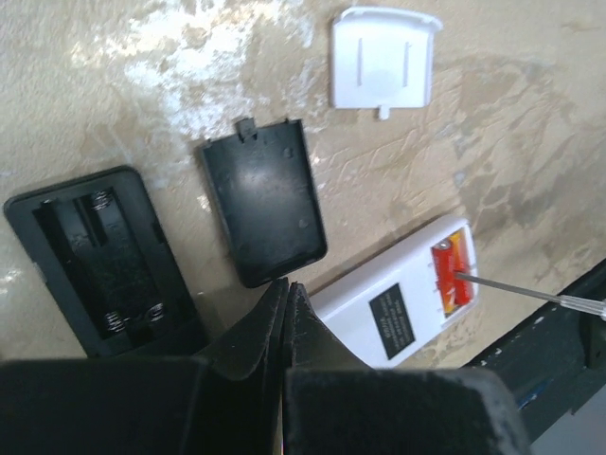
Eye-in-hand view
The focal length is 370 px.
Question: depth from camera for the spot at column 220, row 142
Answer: around 12.7 cm

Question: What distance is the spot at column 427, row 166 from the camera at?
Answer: around 17.7 cm

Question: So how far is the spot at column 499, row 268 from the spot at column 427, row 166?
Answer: around 9.4 cm

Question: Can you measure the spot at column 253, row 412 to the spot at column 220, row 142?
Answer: around 9.6 cm

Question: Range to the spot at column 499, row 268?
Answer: around 22.5 cm

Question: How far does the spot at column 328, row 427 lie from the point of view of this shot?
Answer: around 3.0 cm

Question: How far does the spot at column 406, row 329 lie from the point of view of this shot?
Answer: around 17.3 cm

